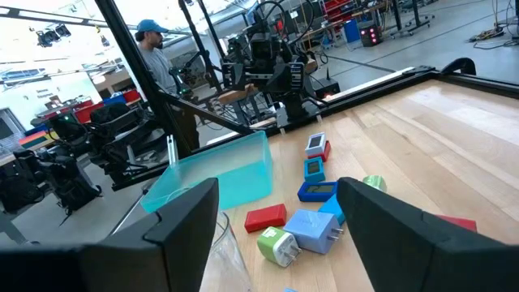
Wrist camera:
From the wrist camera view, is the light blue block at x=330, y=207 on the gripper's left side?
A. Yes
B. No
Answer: B.
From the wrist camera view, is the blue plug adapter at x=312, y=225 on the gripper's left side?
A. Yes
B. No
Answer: B.
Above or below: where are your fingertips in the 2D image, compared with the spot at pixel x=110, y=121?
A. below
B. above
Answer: A.
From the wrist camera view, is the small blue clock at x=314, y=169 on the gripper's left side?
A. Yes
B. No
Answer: B.
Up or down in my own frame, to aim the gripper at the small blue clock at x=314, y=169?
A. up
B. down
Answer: B.
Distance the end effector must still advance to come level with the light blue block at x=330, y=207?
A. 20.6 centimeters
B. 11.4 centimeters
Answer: A.
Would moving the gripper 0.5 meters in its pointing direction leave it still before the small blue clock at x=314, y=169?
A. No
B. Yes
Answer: A.
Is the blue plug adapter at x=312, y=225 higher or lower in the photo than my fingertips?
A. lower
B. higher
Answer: A.
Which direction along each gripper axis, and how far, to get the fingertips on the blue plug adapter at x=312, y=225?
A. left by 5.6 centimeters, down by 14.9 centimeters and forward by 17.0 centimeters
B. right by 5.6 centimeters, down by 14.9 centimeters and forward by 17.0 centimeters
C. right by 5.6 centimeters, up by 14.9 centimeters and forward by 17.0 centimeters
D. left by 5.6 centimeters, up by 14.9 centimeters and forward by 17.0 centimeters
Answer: B.
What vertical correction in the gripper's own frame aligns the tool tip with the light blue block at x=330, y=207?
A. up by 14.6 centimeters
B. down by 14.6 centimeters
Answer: B.
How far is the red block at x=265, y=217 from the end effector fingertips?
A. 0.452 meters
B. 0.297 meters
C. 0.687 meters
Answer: B.
